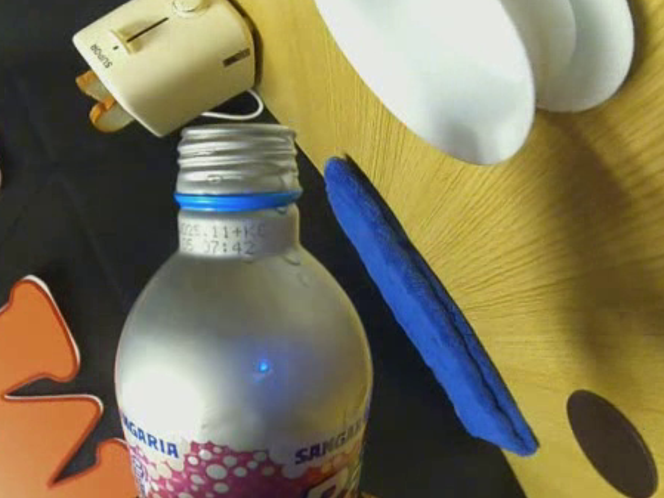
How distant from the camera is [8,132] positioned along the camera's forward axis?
478mm

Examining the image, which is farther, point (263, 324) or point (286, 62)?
point (286, 62)

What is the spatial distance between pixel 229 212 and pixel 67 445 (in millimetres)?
554

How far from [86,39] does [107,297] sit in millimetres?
356

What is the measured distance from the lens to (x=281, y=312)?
0.274 feet

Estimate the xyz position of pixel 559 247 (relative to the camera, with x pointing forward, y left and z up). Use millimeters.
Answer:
(218, -114, 4)

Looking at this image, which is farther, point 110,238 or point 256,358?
point 110,238

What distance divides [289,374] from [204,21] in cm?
43.4

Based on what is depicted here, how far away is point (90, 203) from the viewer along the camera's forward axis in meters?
0.540

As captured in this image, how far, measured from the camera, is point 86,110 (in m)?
0.509

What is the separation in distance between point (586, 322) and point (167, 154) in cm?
50.8

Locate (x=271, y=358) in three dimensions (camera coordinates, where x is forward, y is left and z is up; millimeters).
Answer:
(79, 10, -21)

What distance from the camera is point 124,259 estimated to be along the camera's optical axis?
1.842 feet

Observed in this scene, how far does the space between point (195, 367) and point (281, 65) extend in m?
0.422

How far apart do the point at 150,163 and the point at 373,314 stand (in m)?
0.347

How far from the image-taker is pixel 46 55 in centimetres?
46.7

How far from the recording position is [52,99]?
48.8cm

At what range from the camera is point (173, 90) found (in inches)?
17.18

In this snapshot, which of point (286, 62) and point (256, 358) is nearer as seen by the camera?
point (256, 358)

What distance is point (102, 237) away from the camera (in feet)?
1.810

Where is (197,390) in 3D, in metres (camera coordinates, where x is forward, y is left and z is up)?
(0.075, 0.023, -0.028)
